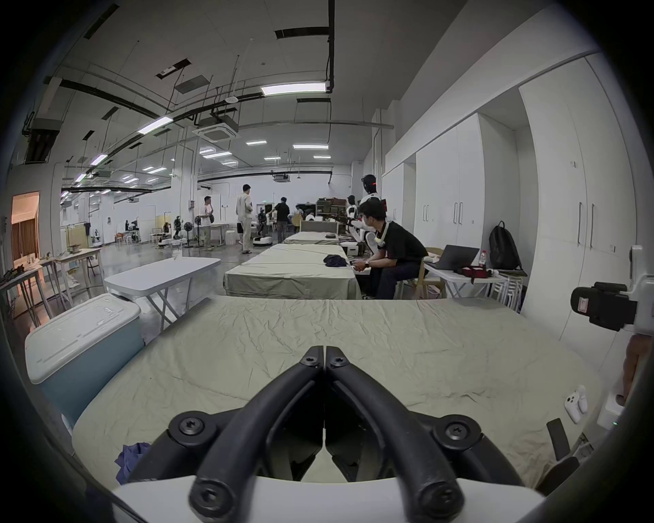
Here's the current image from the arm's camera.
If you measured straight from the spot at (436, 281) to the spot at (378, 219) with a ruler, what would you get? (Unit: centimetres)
80.4 centimetres.
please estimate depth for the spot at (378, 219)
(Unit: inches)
65.7 inches.
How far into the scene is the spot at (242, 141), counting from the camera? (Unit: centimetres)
641.4 centimetres.
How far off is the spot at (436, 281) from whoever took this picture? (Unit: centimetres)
164.7 centimetres.
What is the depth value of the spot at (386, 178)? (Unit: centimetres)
503.8 centimetres.
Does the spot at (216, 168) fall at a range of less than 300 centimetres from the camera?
Nope.
